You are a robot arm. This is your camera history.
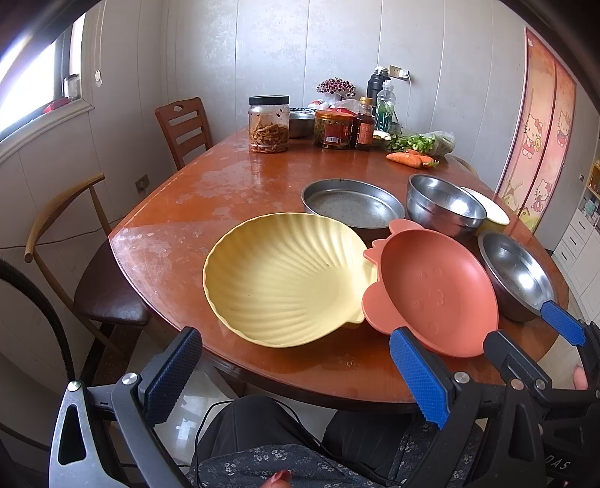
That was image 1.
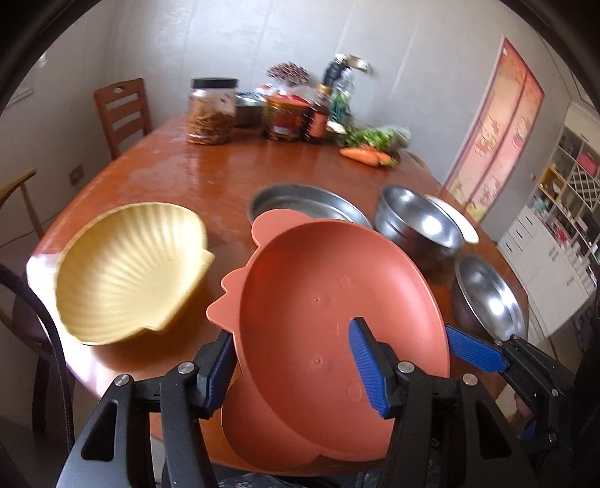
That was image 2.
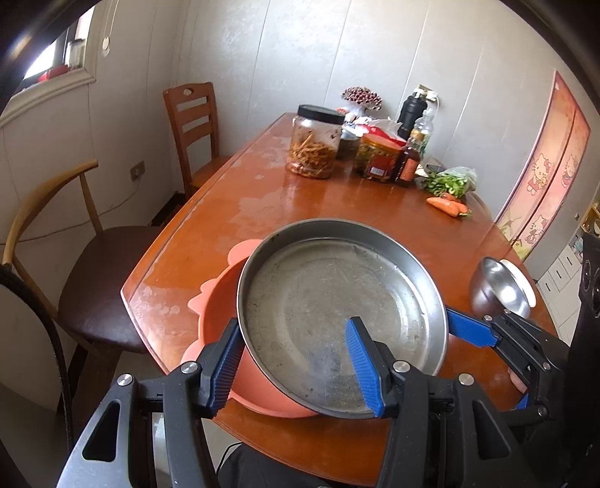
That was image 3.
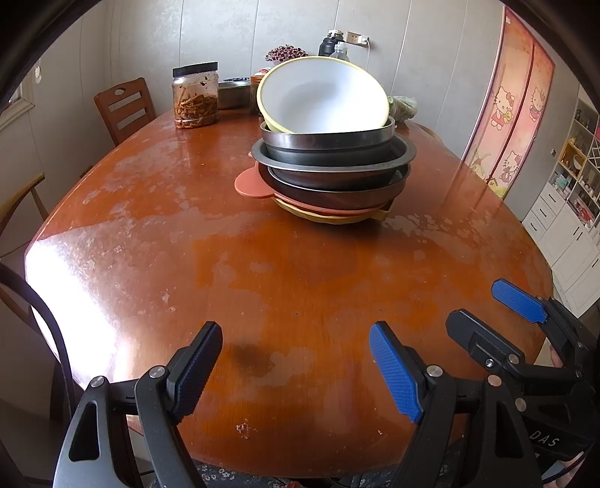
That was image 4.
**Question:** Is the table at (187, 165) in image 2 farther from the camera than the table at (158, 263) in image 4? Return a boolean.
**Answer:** true

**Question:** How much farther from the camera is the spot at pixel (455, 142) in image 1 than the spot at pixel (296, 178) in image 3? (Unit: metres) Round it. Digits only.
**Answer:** 0.24

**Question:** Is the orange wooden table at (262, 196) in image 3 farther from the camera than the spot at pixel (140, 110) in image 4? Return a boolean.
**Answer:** false

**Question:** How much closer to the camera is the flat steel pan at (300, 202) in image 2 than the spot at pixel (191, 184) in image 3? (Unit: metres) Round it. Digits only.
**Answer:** 0.68

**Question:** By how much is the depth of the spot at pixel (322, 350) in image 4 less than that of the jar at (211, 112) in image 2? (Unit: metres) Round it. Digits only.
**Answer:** 0.21

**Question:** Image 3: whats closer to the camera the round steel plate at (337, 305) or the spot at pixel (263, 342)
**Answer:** spot at pixel (263, 342)

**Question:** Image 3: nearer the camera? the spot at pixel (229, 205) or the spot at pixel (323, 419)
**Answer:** spot at pixel (323, 419)

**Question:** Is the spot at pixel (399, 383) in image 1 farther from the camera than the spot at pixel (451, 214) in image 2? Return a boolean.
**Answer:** false

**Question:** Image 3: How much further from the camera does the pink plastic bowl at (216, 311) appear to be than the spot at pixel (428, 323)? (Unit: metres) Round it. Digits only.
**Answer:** 0.03

